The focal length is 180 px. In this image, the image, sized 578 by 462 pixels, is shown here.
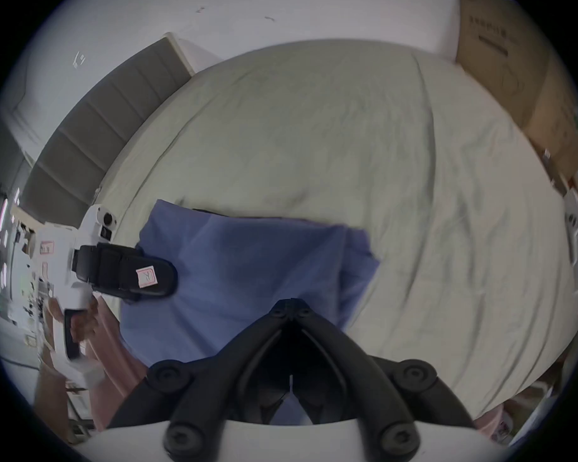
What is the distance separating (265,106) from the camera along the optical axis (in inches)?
10.53

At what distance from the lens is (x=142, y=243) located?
0.20 metres

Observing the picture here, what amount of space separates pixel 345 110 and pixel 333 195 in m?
0.16

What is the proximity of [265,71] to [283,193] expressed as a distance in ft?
1.46

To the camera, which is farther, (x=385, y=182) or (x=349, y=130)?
(x=349, y=130)

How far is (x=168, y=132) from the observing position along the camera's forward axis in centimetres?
34.2

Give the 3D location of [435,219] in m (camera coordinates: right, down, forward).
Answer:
(0.144, -0.010, 0.138)

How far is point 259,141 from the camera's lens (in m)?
0.23

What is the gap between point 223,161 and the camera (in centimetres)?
22.7

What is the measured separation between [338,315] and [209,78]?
0.86 metres

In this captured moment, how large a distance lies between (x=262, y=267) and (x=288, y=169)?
113 millimetres

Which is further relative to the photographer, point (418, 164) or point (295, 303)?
point (418, 164)

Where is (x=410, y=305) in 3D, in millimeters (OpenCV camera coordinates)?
(102, 63, 119)

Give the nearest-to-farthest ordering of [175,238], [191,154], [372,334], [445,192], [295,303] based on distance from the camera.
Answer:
[295,303], [372,334], [445,192], [175,238], [191,154]

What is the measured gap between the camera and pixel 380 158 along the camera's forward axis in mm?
176

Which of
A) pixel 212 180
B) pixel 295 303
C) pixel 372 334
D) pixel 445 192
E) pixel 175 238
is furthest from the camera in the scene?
pixel 212 180

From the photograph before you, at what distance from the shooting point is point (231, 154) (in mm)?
229

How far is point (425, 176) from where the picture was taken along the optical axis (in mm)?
156

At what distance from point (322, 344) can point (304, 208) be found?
129 mm

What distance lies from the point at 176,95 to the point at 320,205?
2.902 feet

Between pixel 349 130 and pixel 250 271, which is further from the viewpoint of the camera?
pixel 349 130

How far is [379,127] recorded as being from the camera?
0.20 meters

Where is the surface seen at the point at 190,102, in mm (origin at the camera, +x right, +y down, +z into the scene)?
(-300, -389, 398)
